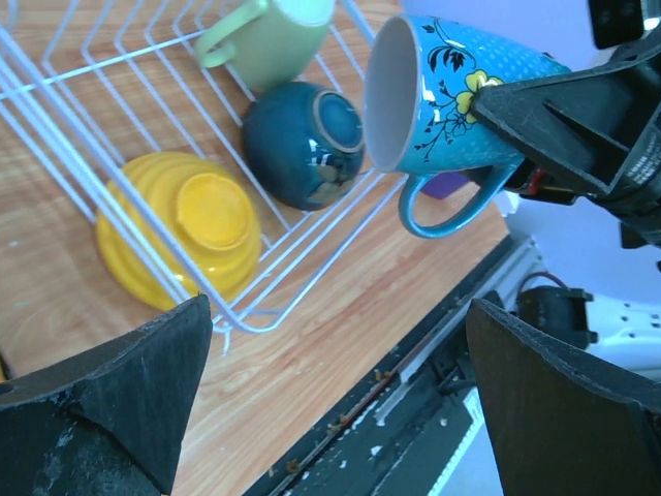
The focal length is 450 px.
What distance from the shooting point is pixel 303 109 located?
377 mm

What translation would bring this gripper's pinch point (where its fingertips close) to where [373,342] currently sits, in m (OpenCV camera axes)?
(0.043, 0.082, 0.327)

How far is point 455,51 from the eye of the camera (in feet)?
0.69

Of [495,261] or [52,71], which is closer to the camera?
[52,71]

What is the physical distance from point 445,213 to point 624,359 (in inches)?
11.31

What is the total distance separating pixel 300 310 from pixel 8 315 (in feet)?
0.74

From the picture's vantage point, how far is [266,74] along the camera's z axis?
1.342 feet

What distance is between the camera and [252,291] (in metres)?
0.40

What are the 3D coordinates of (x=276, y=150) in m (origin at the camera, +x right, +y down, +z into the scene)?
(-0.046, -0.083, 0.381)

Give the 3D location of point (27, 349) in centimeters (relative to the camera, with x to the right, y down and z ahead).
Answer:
(-19.0, 6.4, 28.1)

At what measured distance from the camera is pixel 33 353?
0.28 metres

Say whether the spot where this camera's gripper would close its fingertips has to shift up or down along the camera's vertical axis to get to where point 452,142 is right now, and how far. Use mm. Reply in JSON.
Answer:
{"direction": "up", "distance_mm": 72}

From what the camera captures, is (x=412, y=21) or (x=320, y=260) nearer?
(x=412, y=21)

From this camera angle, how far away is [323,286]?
0.45m

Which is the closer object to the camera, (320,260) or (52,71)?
(52,71)

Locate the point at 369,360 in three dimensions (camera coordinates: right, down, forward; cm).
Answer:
(4.1, 11.8, 46.6)

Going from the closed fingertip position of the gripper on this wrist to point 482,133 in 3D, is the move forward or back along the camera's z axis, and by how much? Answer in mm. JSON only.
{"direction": "forward", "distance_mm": 76}

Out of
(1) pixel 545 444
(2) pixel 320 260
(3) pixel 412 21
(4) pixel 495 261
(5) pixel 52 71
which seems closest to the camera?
(1) pixel 545 444

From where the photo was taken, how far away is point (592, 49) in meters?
0.66

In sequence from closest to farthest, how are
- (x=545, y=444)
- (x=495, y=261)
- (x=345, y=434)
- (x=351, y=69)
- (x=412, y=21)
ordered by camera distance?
(x=545, y=444) < (x=412, y=21) < (x=345, y=434) < (x=351, y=69) < (x=495, y=261)

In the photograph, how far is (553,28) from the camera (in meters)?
0.68

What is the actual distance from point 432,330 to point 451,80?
0.39m

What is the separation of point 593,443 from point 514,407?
33mm

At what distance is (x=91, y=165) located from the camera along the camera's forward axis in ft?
1.11

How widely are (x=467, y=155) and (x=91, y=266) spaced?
0.865ft

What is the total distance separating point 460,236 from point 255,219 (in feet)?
1.30

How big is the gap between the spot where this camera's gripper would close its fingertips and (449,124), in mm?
118
